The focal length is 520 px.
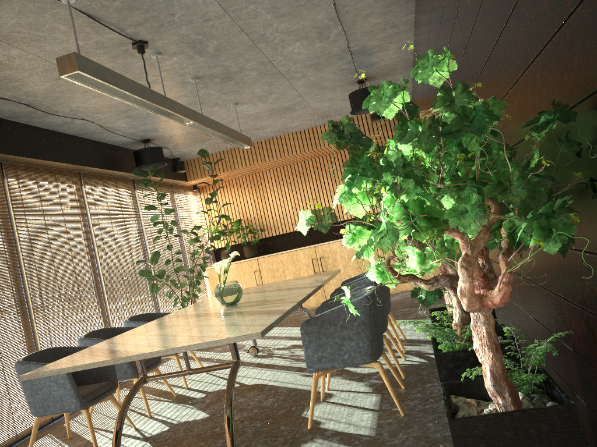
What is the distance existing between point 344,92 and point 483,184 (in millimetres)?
6738

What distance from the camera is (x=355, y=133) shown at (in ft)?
5.15

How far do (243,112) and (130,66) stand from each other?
9.00 feet

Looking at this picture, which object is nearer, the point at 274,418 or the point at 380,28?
the point at 274,418

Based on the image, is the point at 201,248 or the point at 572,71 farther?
the point at 201,248

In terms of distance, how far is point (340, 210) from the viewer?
432 inches

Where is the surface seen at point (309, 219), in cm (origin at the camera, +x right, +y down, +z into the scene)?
(3, -1, 159)

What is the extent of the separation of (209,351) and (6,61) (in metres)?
5.27

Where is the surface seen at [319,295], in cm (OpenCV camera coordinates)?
(43, 146, 1047)

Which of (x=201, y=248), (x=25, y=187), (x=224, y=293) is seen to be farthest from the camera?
(x=201, y=248)

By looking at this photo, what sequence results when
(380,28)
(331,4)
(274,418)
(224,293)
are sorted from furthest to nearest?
(380,28) → (224,293) → (331,4) → (274,418)

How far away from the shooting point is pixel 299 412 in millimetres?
4428

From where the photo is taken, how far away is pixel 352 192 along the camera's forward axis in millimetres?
1623

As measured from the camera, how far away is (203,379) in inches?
252

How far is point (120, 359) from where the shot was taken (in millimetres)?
3489

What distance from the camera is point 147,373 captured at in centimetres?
571

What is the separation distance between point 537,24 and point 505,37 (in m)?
0.44

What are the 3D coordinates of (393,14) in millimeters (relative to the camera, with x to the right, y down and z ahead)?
(974, -2141, 5281)

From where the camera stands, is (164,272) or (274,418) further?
(164,272)

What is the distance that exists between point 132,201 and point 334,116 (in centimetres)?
386

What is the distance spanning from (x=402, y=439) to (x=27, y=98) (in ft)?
16.0

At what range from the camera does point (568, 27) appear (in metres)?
1.39

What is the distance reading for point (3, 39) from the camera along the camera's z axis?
4.08m
